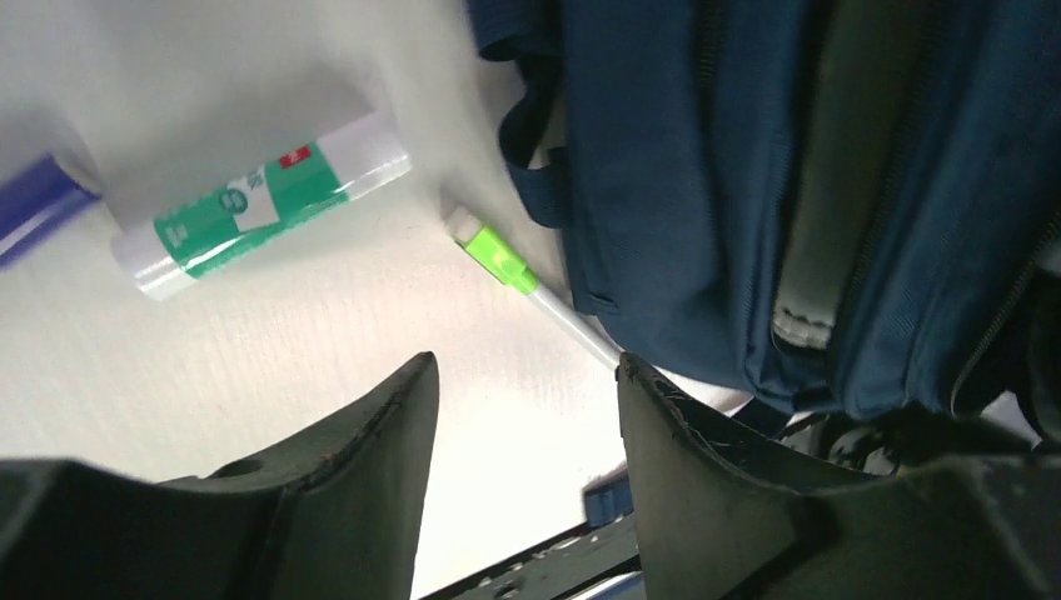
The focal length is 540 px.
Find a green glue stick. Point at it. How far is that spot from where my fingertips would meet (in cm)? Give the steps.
Where the fingertips would meet: pixel (527, 366), depth ≈ 14.9 cm
Green glue stick: pixel (329, 171), depth ≈ 15.0 cm
Forward = object depth − fingertip depth = 15.0 − 14.9 = 0.1 cm
Right of the fingertips ≈ -5.5 cm
Down from the fingertips ≈ -5.4 cm
Distance = √(forward² + right² + down²) = √(0.1² + (-5.5)² + (-5.4)²) = 7.7 cm
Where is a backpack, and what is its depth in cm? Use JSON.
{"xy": [797, 188], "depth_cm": 14.4}
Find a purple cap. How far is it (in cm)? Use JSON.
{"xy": [49, 193], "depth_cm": 13.3}
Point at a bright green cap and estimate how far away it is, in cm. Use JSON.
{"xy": [488, 249], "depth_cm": 18.8}
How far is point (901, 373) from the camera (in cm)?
18.2
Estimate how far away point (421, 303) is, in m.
0.197
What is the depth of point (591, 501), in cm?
28.2
